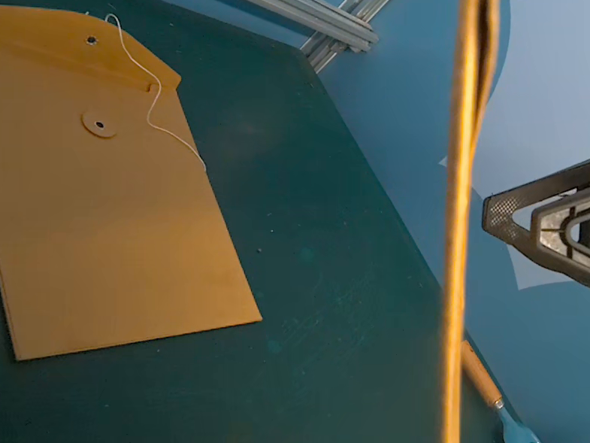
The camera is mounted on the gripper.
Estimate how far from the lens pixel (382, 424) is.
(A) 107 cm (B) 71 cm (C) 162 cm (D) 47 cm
D

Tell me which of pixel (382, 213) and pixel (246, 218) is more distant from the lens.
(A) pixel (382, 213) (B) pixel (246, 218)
A

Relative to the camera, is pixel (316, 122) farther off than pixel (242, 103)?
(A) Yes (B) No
A

